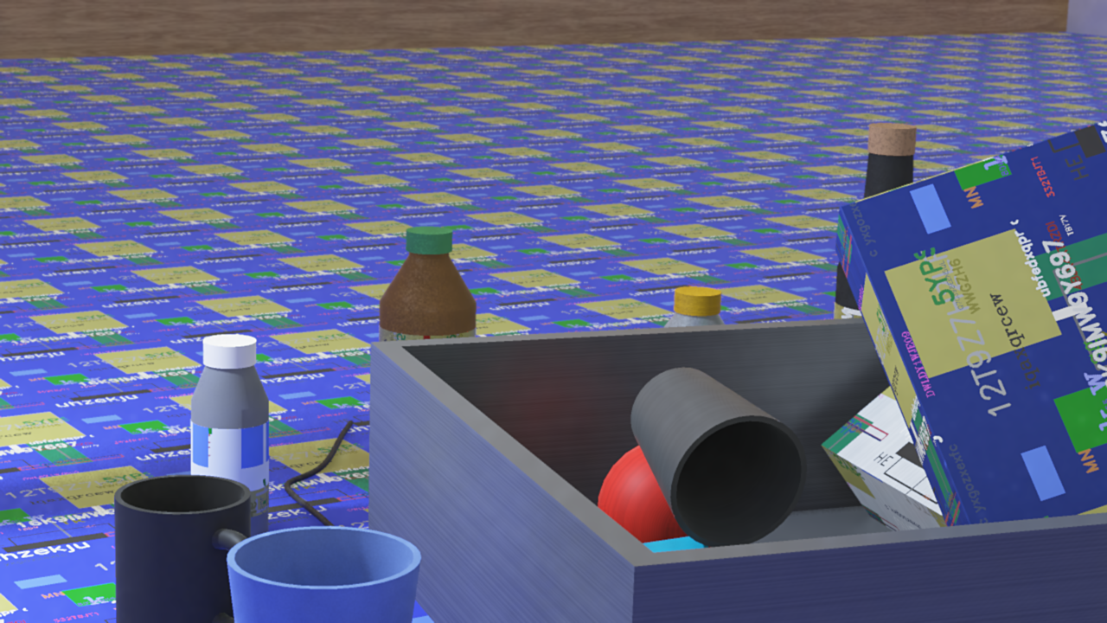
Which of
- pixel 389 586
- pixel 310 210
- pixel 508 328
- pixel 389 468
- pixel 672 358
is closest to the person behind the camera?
pixel 389 586

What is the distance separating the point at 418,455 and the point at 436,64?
2.952 metres

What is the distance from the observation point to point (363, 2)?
13.907 ft

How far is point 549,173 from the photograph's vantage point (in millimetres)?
2681

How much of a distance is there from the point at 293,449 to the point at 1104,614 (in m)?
0.647

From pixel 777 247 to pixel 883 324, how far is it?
3.764ft

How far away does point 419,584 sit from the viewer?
44.39 inches

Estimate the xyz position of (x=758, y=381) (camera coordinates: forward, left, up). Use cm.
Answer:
(127.6, -12.3, -4.2)

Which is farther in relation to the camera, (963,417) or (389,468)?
(389,468)

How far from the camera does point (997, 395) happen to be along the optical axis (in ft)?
3.410

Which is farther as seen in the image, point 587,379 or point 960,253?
point 587,379

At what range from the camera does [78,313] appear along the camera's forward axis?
1802 mm

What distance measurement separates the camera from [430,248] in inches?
53.21

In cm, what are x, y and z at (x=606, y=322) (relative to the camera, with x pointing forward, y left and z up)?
(183.2, -4.6, -0.9)

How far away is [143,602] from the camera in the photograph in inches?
40.74

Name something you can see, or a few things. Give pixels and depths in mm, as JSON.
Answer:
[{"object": "mug", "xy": [177, 548], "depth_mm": 1026}]

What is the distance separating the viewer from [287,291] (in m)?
1.920

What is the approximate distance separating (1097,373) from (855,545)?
0.232 metres
